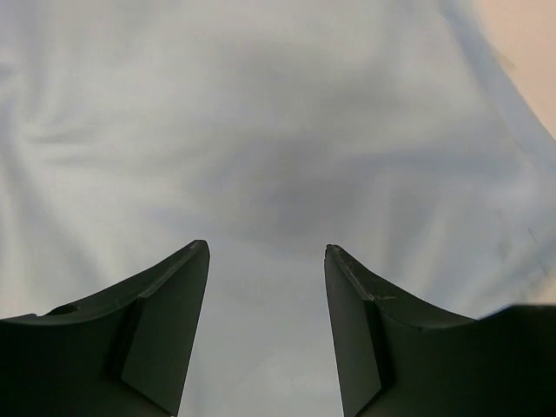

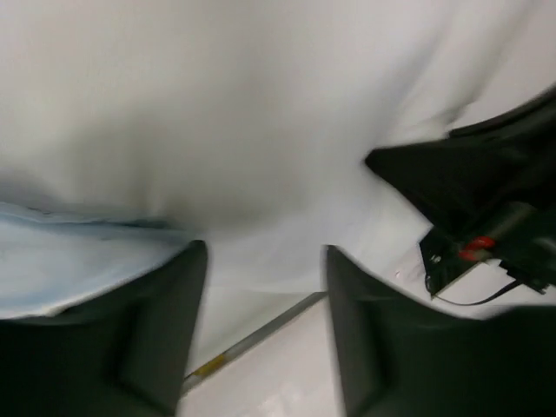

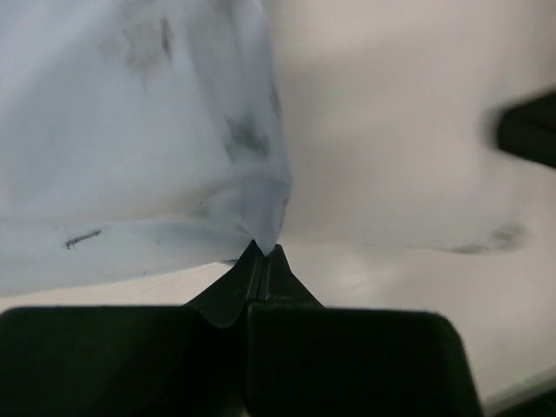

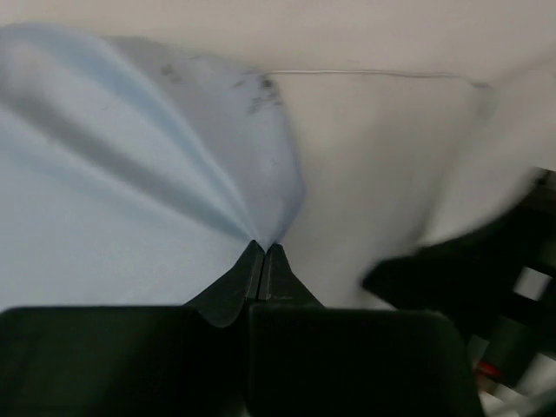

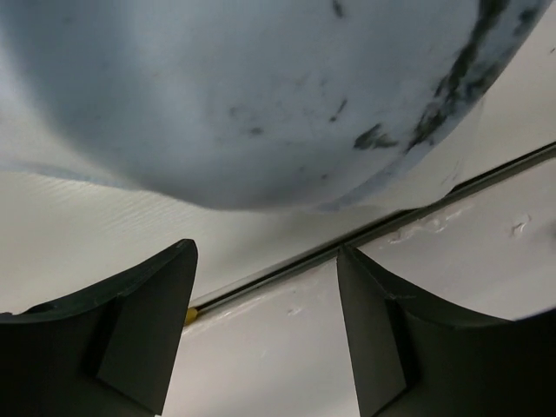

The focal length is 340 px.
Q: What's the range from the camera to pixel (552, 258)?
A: 25.8 centimetres
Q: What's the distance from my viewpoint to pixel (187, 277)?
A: 13.4 centimetres
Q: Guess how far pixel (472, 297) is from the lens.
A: 26.2 centimetres
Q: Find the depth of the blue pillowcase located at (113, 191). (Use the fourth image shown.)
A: 25.3 centimetres
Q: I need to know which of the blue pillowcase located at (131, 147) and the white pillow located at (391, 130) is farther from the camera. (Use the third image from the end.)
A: the white pillow
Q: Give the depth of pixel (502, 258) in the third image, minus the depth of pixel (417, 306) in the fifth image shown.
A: 32.8 centimetres
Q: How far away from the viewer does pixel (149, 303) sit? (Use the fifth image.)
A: 9.8 centimetres
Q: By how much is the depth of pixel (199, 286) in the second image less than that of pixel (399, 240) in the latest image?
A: 11.4 centimetres
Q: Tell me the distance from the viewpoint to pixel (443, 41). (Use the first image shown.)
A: 26.7 centimetres
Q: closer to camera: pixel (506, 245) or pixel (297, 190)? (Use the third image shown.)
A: pixel (297, 190)
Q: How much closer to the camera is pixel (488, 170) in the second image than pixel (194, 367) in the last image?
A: 7.8 centimetres
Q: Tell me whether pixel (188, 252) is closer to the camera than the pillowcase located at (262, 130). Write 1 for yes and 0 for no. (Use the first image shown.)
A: 1
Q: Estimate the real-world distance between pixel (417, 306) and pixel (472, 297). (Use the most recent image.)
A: 22.3 centimetres
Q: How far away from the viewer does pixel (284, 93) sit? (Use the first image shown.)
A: 26.1 centimetres
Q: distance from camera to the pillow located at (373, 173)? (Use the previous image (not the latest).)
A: 27.9 centimetres
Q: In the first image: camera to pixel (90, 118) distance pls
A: 24.5 centimetres
